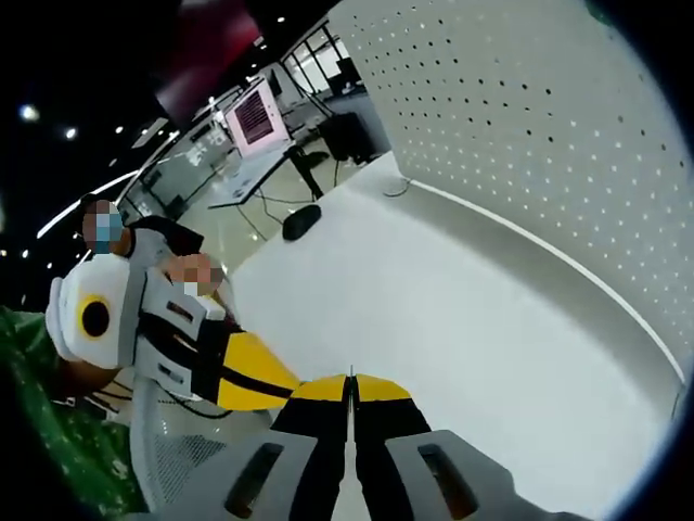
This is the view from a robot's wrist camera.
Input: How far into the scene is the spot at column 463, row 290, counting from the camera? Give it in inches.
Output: 10.0 inches.
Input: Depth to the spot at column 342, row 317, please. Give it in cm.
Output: 30.5 centimetres.
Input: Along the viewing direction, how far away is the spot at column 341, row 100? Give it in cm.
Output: 201.6 centimetres.
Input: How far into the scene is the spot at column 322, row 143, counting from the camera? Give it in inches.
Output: 133.6 inches.
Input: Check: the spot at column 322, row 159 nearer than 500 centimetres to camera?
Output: Yes.
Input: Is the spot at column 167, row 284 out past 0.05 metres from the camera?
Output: Yes.
